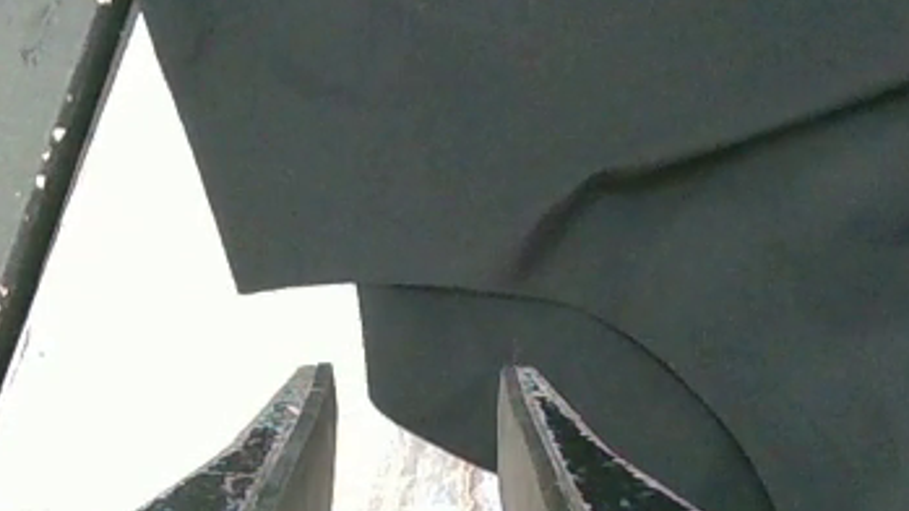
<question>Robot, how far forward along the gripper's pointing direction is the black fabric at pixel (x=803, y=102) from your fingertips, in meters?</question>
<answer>0.089 m</answer>
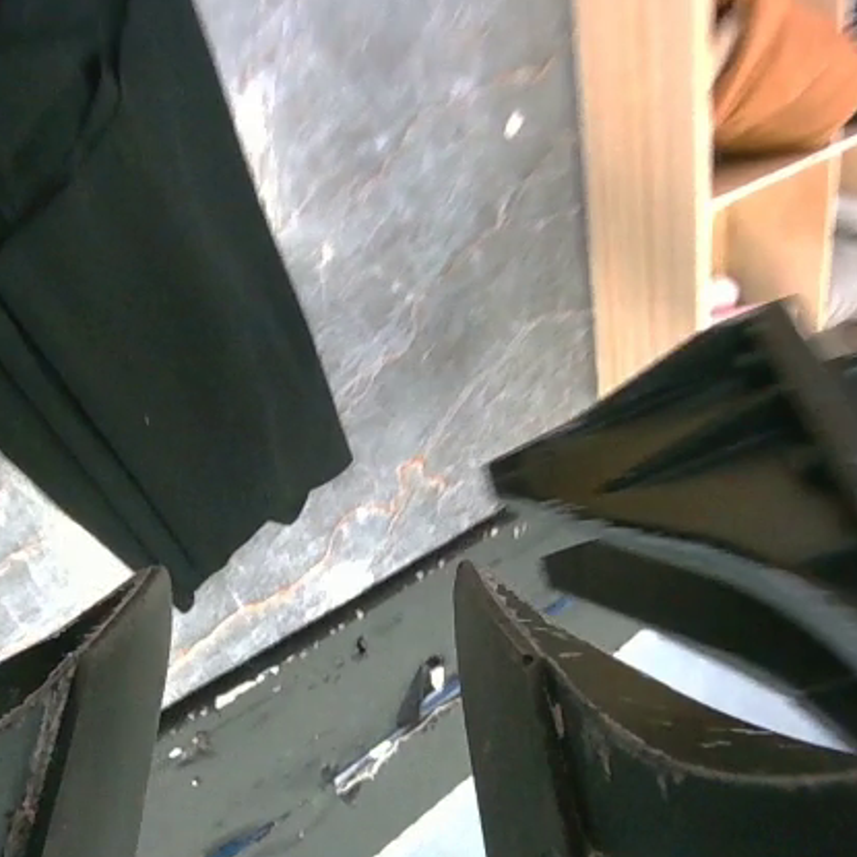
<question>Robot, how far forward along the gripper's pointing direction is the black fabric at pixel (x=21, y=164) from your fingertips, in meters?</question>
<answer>0.103 m</answer>
